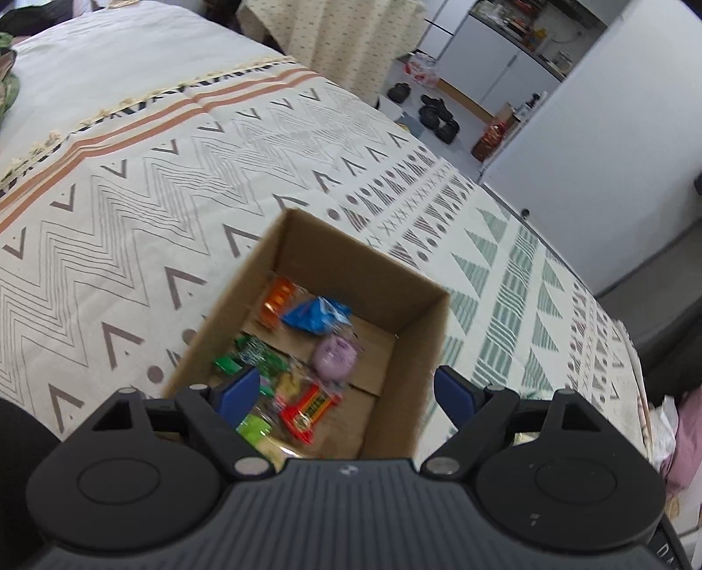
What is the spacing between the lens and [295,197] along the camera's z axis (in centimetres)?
38.5

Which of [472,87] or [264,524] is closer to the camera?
[264,524]

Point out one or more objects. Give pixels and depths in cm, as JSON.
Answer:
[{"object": "patterned bedspread", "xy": [132, 219], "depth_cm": 28.2}, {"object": "red packet", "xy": [309, 410], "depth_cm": 24.3}, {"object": "orange packet", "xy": [279, 301], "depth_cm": 27.1}, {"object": "purple packet", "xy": [336, 358], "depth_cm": 25.9}, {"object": "blue packet", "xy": [316, 314], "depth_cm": 27.3}, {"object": "open cardboard box", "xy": [421, 351], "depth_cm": 25.4}]

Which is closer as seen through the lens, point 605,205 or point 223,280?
point 223,280

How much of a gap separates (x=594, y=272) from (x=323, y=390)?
1.727 metres

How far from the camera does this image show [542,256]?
1.861 ft

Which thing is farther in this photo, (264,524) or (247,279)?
(247,279)

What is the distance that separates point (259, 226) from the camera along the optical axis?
34.2cm

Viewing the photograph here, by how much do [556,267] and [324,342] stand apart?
553 millimetres

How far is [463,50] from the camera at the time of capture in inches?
73.83

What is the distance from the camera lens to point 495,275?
18.76 inches

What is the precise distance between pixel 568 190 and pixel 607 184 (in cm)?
20.9

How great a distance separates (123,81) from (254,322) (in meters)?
0.519

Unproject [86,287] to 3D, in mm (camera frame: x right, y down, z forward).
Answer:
(-243, -4, 233)

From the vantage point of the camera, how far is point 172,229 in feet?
0.976

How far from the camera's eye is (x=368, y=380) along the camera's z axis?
29.0cm

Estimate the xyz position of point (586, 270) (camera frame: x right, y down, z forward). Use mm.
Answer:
(1260, -113, 1385)

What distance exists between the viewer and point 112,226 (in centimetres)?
27.0
